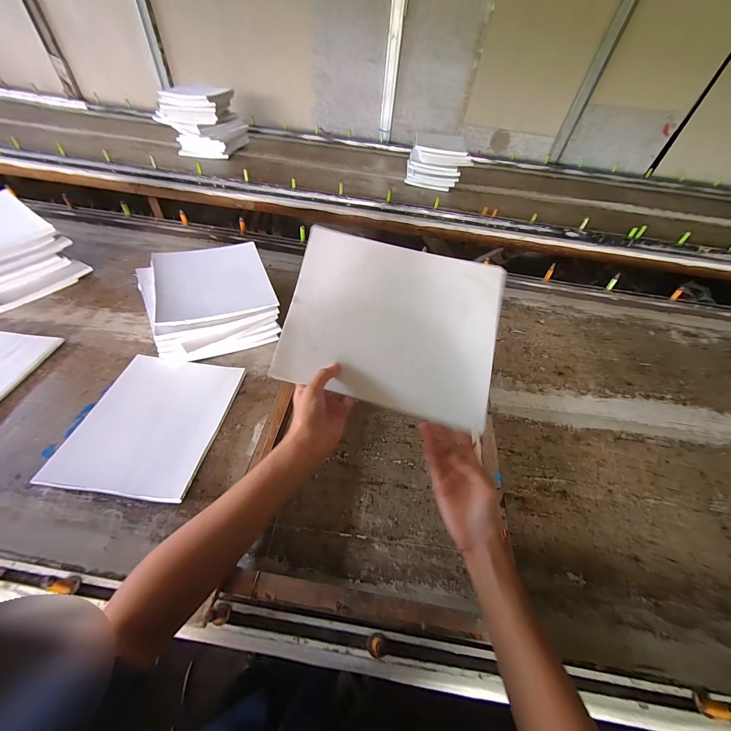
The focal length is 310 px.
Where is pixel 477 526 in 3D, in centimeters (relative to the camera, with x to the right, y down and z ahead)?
(12.6, 18.1, 34.8)

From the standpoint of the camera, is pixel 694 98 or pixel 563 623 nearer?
pixel 563 623

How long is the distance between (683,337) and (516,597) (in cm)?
96.3

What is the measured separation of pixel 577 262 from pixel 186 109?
216.7 cm

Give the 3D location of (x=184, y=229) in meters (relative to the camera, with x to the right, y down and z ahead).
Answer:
(-0.570, -0.428, 0.970)

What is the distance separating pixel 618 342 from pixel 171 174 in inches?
64.07

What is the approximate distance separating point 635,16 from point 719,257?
1.34 metres

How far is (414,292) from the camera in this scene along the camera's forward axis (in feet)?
1.36

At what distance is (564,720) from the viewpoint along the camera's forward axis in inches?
10.32

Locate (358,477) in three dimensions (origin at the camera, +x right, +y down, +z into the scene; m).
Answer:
(-0.013, 0.192, 0.531)

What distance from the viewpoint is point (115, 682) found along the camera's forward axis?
90.3 centimetres

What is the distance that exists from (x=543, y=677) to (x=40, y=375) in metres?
0.90

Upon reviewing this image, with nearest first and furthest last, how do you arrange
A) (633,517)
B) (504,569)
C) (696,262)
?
(504,569)
(633,517)
(696,262)

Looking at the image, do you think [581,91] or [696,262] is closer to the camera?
[696,262]

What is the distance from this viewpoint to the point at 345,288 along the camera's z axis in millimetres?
412

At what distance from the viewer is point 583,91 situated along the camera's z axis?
1.74m

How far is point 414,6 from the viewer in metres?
1.61

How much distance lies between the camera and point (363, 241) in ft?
1.36

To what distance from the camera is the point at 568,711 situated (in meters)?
0.27

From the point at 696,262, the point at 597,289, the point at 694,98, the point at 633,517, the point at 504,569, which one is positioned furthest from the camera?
the point at 694,98

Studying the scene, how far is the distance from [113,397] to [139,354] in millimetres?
116

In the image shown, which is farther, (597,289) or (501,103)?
(501,103)

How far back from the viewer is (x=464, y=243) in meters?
1.33
